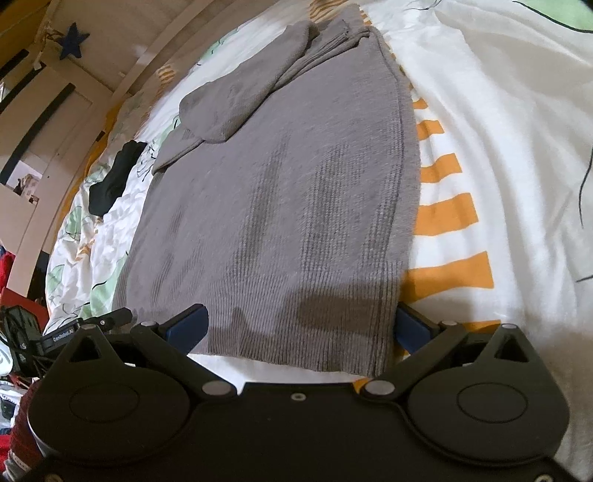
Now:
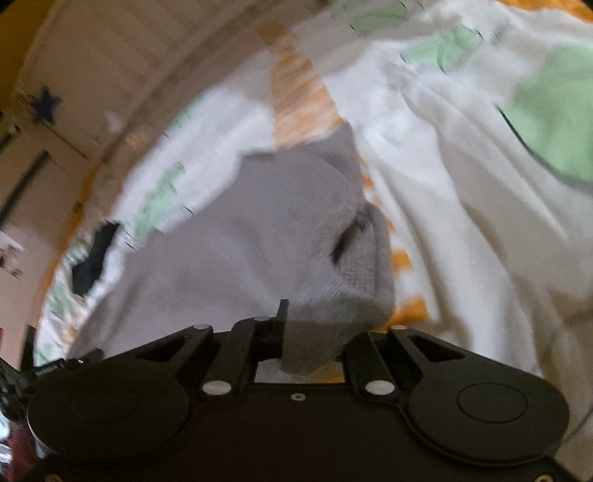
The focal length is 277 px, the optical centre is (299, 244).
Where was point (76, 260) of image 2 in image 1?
[95, 181]
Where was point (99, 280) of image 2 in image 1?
[119, 198]
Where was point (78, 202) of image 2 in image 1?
[101, 132]
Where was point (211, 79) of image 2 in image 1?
[246, 13]
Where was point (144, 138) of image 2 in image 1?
[174, 69]
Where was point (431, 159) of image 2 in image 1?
[459, 55]
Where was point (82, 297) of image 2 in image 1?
[100, 217]
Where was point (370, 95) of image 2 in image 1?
[405, 16]
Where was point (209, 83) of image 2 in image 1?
[244, 17]
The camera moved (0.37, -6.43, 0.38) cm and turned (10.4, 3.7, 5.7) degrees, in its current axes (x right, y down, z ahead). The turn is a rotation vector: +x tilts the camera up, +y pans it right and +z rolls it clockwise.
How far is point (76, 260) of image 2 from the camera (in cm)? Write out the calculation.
In image 1: (95, 181)
Lens distortion: too large to triangulate
Estimated depth ≈ 79.1 cm
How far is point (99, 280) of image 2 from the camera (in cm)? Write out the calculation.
In image 1: (119, 198)
Lens distortion: too large to triangulate
Estimated depth ≈ 60.7 cm
